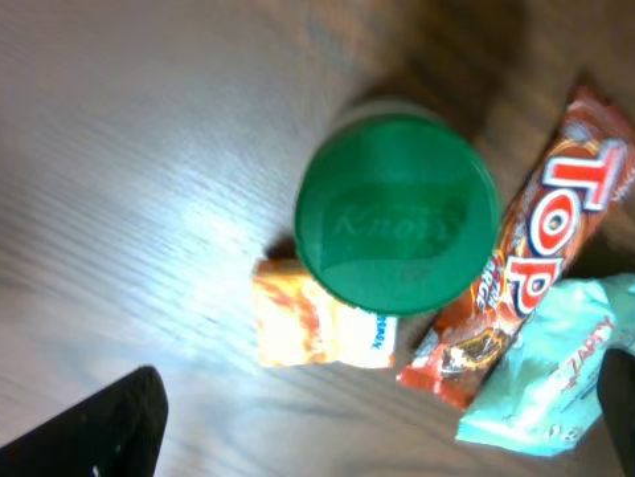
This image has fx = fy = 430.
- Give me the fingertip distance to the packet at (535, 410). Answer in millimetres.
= 166
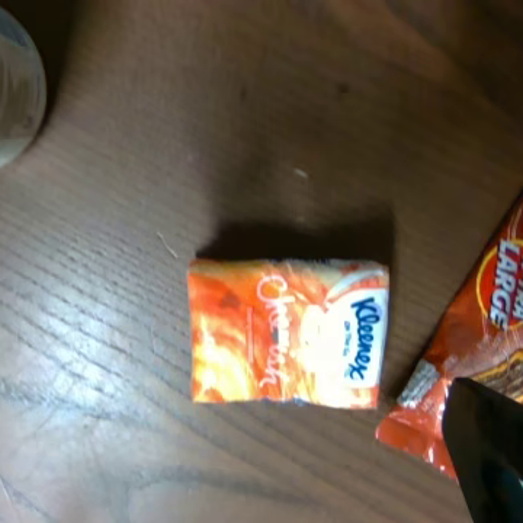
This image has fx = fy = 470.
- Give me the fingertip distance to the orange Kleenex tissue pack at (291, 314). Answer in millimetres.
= 81
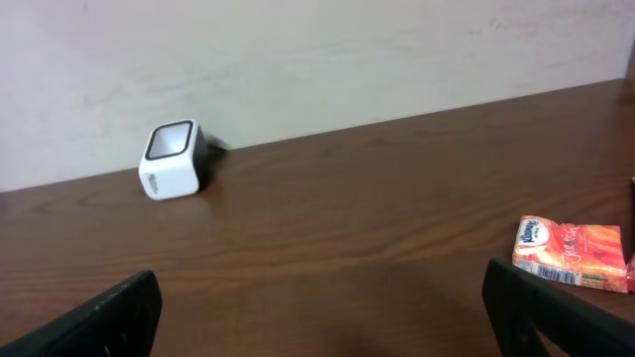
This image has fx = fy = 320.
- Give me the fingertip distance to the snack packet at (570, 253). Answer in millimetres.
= 261
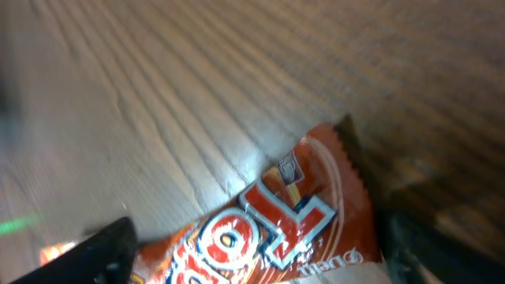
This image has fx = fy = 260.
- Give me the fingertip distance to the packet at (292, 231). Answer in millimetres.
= 16
